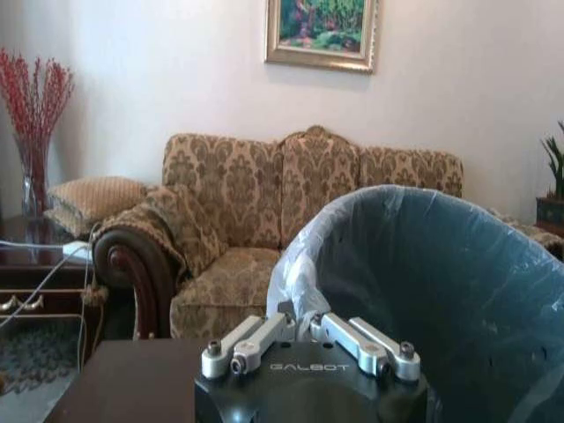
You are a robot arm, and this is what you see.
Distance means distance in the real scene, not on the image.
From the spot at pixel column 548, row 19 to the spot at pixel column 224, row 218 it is 2.78m.
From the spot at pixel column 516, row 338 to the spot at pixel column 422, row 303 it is 0.08m.
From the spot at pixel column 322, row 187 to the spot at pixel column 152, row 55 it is 1.36m.
